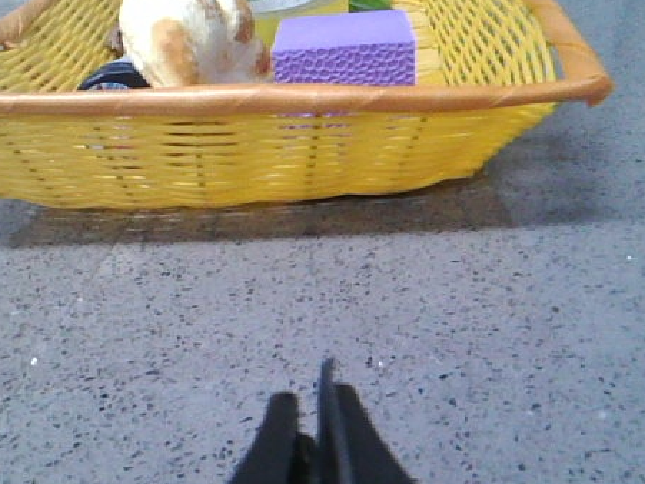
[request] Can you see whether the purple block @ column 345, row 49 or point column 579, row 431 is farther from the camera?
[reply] It's the purple block @ column 345, row 49.
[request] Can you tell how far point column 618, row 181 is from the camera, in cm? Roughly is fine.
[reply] It's roughly 33 cm from the lens.
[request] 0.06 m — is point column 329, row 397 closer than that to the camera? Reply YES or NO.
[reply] NO
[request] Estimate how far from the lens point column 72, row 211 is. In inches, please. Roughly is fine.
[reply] Roughly 13 in from the viewpoint.
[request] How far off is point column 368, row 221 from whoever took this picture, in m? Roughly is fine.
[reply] 0.31 m, roughly.
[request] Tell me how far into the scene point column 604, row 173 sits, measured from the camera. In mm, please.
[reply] Approximately 339 mm.
